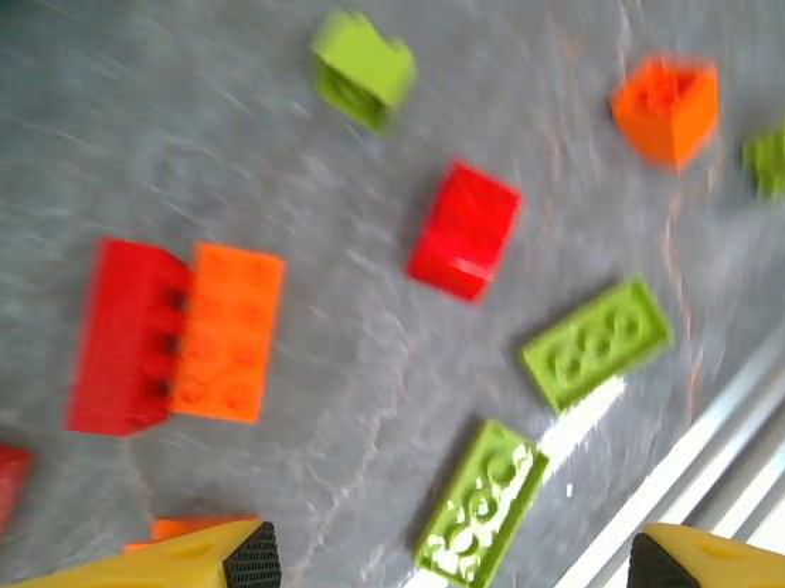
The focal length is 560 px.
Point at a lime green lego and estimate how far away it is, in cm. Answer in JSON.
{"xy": [473, 524], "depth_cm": 22.5}
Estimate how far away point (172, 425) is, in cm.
21.1
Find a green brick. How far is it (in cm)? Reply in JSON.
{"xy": [612, 333], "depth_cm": 23.9}
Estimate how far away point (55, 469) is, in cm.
20.2
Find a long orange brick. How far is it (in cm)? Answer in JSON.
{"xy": [224, 347], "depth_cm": 20.6}
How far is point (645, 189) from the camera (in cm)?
25.7
